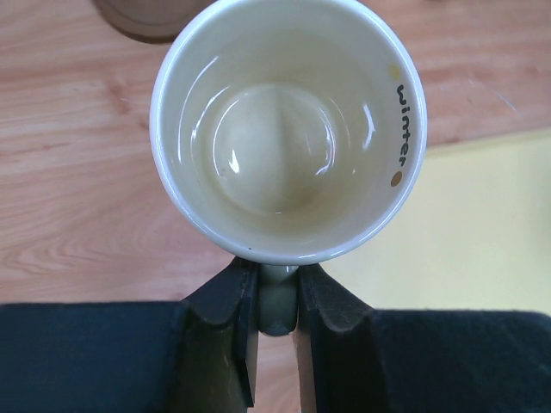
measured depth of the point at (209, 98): 0.116 meters.
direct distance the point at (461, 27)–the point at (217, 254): 0.297 meters.
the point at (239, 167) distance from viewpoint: 0.129 meters.
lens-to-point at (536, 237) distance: 0.291 meters.
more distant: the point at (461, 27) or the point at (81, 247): The point at (461, 27).
